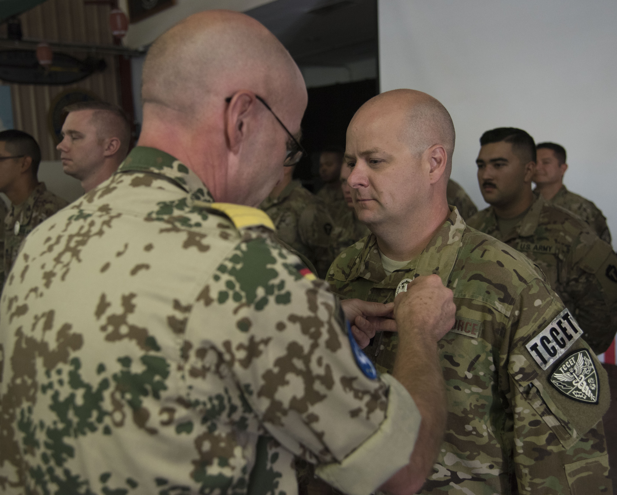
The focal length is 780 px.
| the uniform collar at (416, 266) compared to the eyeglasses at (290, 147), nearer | The eyeglasses. |
